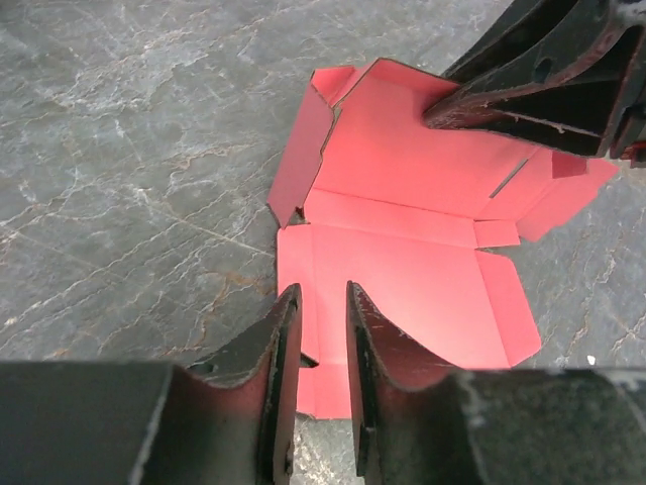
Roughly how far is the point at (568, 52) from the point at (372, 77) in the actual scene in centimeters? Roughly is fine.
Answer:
about 8 cm
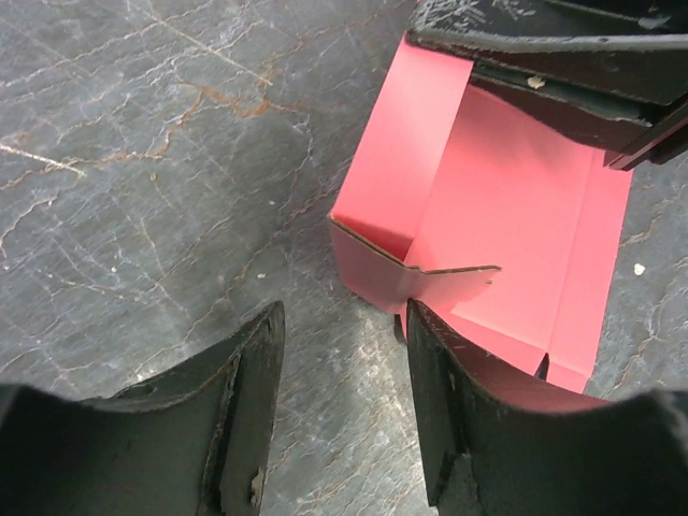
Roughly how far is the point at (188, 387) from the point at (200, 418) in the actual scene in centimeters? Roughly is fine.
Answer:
about 1 cm
